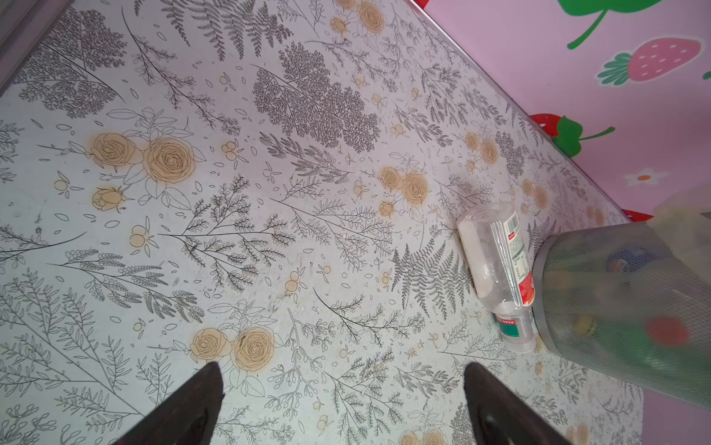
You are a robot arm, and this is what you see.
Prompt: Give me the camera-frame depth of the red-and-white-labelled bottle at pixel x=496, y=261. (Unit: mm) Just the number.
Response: 313

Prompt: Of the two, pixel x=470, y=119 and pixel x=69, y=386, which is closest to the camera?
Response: pixel x=69, y=386

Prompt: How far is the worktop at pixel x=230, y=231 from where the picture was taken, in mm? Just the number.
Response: 243

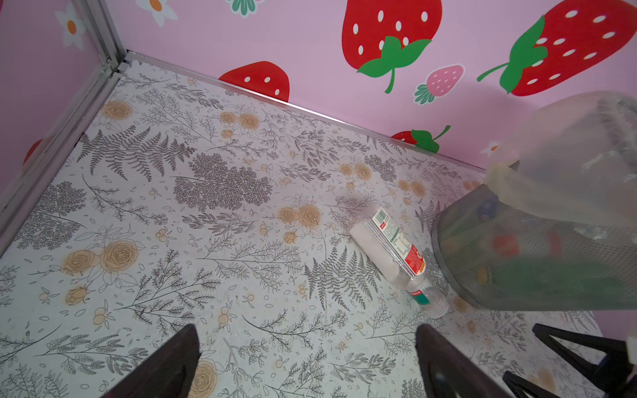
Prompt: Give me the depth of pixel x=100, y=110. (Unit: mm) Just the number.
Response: 367

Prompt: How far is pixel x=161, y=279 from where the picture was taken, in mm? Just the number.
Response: 299

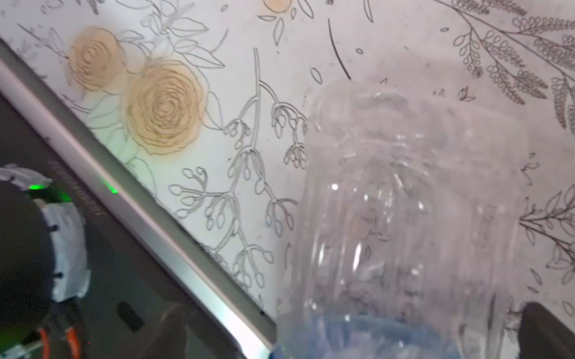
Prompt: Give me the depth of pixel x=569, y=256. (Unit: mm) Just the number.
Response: 114

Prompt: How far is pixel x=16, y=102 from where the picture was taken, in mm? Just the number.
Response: 185

